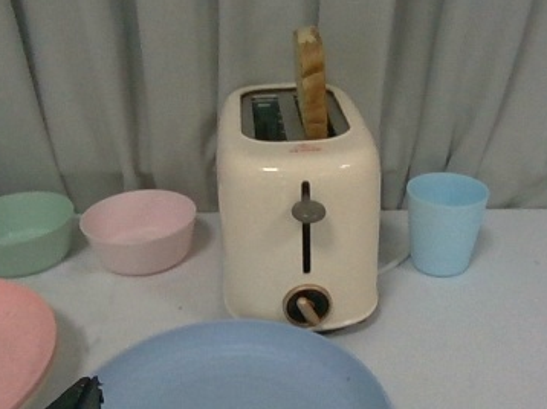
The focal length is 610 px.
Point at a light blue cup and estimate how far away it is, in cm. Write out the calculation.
Pixel: (454, 231)
Opposite edges: (447, 173), (447, 275)
Apparent size = 275 - 173 = 102 px
Actual size ~ 10.3 cm
Depth = focal length * actual size / apparent size = 610 * 10.3 / 102 = 61.6 cm
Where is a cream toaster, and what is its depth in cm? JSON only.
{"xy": [298, 196], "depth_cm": 44.4}
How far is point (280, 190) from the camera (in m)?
0.44
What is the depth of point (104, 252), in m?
0.60
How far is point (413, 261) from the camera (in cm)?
61.4
